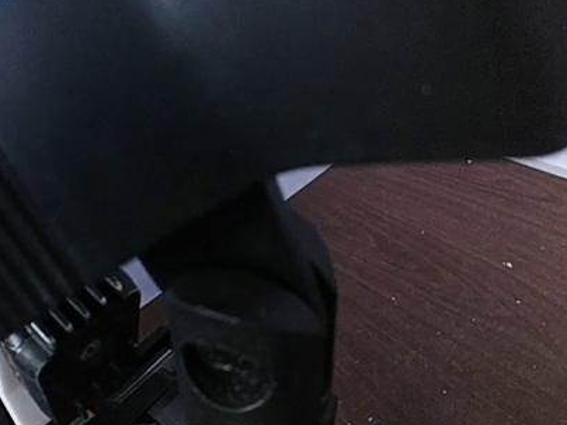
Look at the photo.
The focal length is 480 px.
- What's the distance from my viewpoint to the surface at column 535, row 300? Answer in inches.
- 18.1 in
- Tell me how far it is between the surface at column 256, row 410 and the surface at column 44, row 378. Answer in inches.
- 2.4 in
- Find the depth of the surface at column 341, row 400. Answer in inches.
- 18.0 in
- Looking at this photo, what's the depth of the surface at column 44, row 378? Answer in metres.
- 0.094 m
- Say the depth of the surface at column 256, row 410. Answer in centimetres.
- 6.0 cm
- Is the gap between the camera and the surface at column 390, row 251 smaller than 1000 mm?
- Yes
